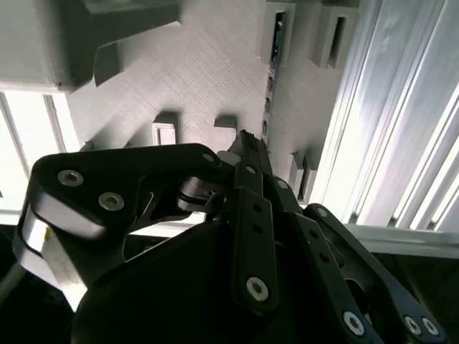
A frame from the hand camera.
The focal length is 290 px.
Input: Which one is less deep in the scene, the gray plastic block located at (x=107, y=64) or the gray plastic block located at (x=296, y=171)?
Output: The gray plastic block located at (x=107, y=64)
